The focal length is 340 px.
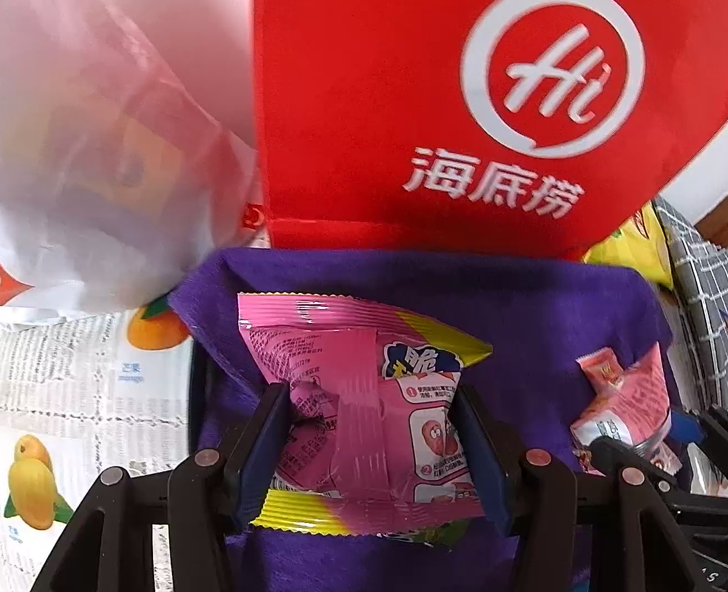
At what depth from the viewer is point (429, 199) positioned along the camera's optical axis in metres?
0.161

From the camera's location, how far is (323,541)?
5.53 inches

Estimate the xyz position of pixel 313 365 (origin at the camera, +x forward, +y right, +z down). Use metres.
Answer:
(0.107, -0.016, 0.022)

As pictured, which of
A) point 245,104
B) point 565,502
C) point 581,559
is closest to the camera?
point 565,502

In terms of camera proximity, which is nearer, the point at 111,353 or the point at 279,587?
the point at 279,587

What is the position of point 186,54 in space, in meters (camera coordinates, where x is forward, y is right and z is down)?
(0.152, -0.111, -0.150)

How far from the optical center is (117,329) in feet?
0.560

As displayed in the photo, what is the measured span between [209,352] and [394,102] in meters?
0.136

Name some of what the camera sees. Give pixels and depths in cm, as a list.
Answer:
- magenta snack packet (359, 405): 9.9 cm
- purple cloth (432, 294): 20.8 cm

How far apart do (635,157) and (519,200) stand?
0.239 feet

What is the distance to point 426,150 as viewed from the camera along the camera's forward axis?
13.4 cm

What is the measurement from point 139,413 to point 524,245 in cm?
24.8

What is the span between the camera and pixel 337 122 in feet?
0.390

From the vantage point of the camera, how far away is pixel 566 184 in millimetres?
147

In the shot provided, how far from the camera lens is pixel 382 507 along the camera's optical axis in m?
0.092

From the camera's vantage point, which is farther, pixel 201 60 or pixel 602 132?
pixel 201 60

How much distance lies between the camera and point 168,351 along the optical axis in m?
0.173

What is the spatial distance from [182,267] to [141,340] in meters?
0.054
